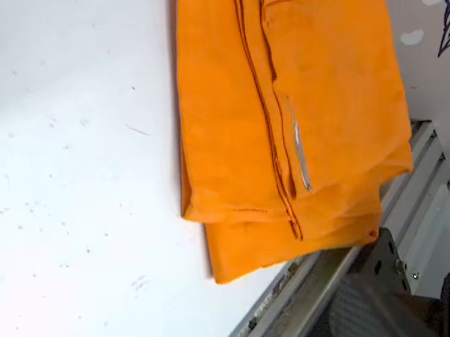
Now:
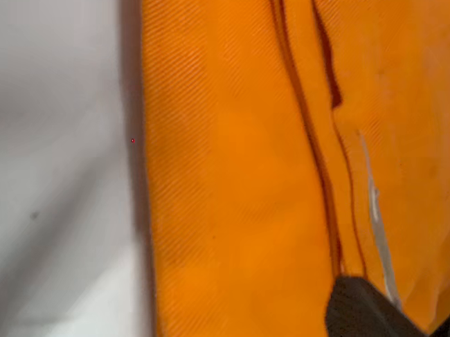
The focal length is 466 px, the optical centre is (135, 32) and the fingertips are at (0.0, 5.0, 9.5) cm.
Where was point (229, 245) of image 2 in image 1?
[215, 126]
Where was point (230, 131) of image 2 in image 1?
[215, 75]
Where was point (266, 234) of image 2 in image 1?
[235, 129]
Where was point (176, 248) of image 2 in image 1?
[190, 117]
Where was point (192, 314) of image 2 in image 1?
[197, 145]
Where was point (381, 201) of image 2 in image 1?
[301, 135]
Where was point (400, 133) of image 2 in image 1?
[315, 104]
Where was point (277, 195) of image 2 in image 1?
[240, 111]
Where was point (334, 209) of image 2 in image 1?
[272, 129]
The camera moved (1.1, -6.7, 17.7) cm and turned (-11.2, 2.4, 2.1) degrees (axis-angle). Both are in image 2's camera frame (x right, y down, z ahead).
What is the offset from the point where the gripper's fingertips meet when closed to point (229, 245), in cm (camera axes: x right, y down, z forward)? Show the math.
Same point in image 1: (215, 126)
Lens distortion: small
Corrected for the turn = (215, 126) rotated by (11.2, -2.4, -2.1) degrees = (195, 31)
Shift in y = 31 - 245 = -214 px
Pixels from centre = 31 - 32 = -1 px
Depth = (focal length * move down - pixels from centre * move ahead) / shift = (466 * (-6.7) - (-1) * 17.7) / (-214) = (-3122.2 - (-17.7)) / (-214) = -3104.5 / (-214) = 14.5 cm
Right of the camera: about 2.9 cm
Down from the camera: about 6.2 cm
Offset = (right, down, depth) - fingertips = (2.9, 6.2, 14.5) - (0.0, 5.0, 9.5) = (2.9, 1.2, 5.0) cm
Between the fingers? no
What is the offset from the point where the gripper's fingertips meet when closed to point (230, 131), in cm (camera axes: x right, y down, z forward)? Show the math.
Same point in image 1: (215, 75)
Lens distortion: small
Corrected for the turn = (215, 75) rotated by (11.2, -2.4, -2.1) degrees = (195, -19)
Shift in y = -19 - 131 = -150 px
Pixels from centre = -19 - 32 = -51 px
Depth = (focal length * move down - pixels from centre * move ahead) / shift = (466 * (-6.7) - (-51) * 17.7) / (-150) = (-3122.2 - (-902.7)) / (-150) = -2219.5 / (-150) = 14.8 cm
Right of the camera: about 3.0 cm
Down from the camera: about 2.9 cm
Offset = (right, down, depth) - fingertips = (3.0, 2.9, 14.8) - (0.0, 5.0, 9.5) = (3.0, -2.1, 5.3) cm
Between the fingers? no
